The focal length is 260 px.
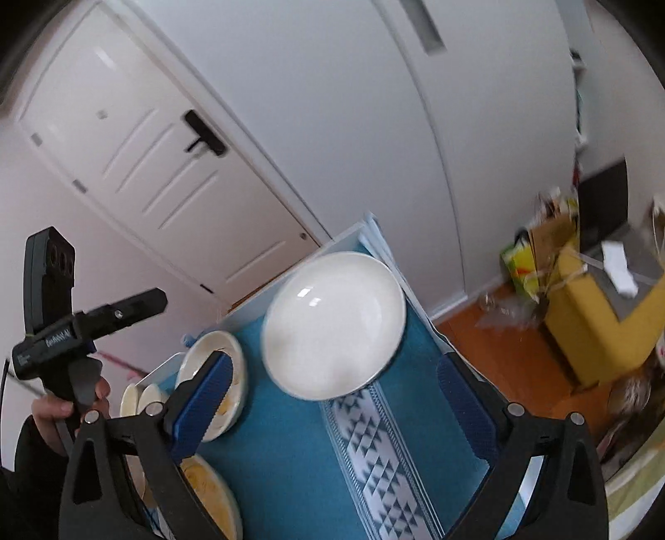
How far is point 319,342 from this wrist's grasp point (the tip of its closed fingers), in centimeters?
15.8

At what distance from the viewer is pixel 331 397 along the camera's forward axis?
8.53 inches

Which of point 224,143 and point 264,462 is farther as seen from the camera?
point 224,143

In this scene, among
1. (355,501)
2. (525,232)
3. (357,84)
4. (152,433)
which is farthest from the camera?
(525,232)

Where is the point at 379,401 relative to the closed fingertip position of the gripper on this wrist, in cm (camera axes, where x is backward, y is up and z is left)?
(-8.8, -7.3, -4.3)

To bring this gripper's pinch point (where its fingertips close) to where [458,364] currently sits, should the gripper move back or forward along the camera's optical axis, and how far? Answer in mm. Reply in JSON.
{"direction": "back", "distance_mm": 40}

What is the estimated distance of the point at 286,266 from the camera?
1.500 m

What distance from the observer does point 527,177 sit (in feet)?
1.659

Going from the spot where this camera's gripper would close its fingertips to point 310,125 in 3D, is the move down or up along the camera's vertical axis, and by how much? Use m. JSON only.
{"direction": "up", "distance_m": 0.290}

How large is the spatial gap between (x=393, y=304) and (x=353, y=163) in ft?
0.972

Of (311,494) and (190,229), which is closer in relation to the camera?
(311,494)

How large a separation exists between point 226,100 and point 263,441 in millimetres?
461

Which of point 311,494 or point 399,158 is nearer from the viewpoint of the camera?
point 311,494

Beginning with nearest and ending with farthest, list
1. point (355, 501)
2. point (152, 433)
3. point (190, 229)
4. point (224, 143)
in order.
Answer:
1. point (152, 433)
2. point (355, 501)
3. point (224, 143)
4. point (190, 229)

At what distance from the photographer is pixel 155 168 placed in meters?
0.842

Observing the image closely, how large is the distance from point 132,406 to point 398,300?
528 mm

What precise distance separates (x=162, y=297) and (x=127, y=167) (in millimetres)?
1145

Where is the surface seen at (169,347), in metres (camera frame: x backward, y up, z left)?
(-1.008, -0.301, 0.775)

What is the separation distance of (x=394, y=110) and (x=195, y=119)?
0.861m

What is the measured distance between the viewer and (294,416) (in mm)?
250

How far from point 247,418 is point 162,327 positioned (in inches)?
40.78

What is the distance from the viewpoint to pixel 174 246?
1.149 metres

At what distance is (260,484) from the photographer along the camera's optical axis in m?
0.219

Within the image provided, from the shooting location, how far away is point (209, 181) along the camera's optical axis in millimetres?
994

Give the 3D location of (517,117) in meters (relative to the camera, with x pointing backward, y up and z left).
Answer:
(-0.370, 0.383, -0.424)

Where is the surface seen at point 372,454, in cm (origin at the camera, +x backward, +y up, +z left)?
(-19.2, -15.5, -3.6)

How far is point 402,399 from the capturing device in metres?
0.208
